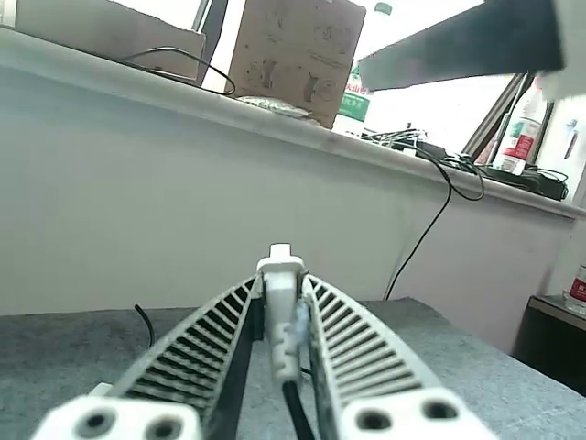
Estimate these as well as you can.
The Euclidean distance from the white plug at pixel (279,294) to pixel (56,223) measures 15 inches.
In camera coordinates, the white plug at pixel (279,294) has a depth of 5 inches.
In the real scene, pixel (191,328) and pixel (44,45) are separated by 14 inches, point to point.
